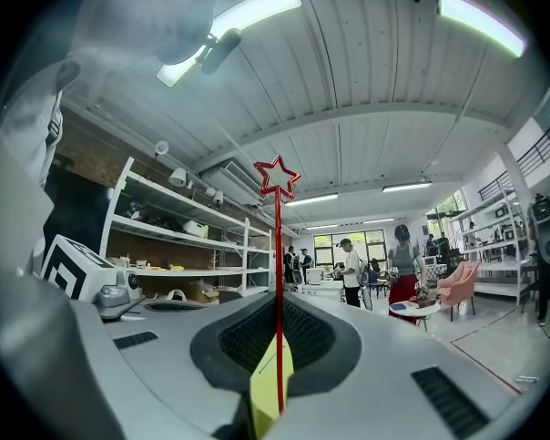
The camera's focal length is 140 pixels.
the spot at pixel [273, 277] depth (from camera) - 3.55 meters
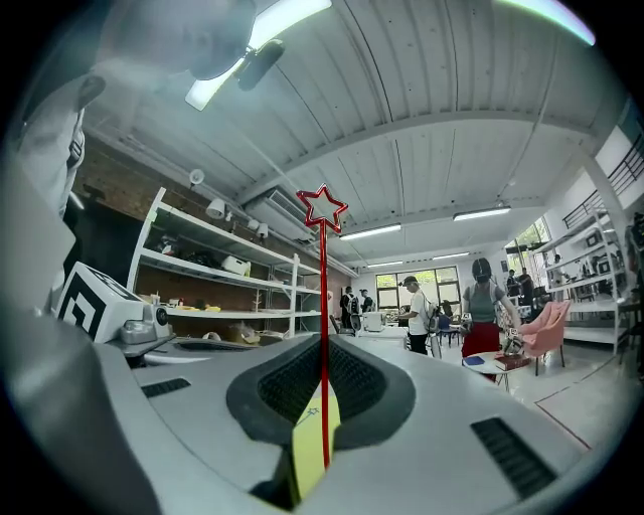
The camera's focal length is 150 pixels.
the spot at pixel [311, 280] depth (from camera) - 4.01 meters
